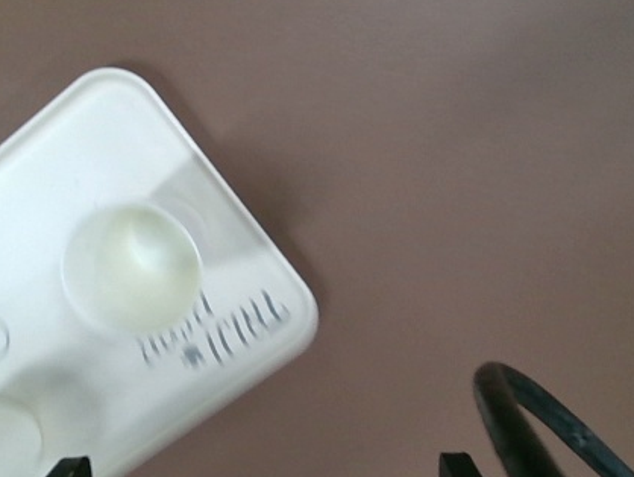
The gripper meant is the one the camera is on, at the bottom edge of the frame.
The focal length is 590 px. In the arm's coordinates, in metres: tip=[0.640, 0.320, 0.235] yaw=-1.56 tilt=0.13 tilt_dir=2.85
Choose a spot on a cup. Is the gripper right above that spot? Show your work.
Cup: pixel (134, 265)
Going straight down, the gripper lands at: (298, 251)
Gap right in the image ~ -0.111 m
Gap up in the image ~ -0.008 m
Image right, in the arm's axes = (cos(yaw), sin(yaw)) = (cos(-1.56), sin(-1.56)) = (0.011, -1.000)
Image up, in the arm's axes = (-sin(yaw), cos(yaw)) = (1.000, 0.011)
Move = gap right * image right + gap up * image up = -0.111 * (0.011, -1.000) + (-0.008) * (1.000, 0.011) = (-0.009, 0.111) m
Target = tip + move = (0.640, 0.320) + (-0.009, 0.111) = (0.631, 0.431) m
Length of the move = sqrt((-0.009)**2 + 0.111**2) = 0.111 m
Lined up (within 0.02 m)? 0.111 >= 0.02, so no
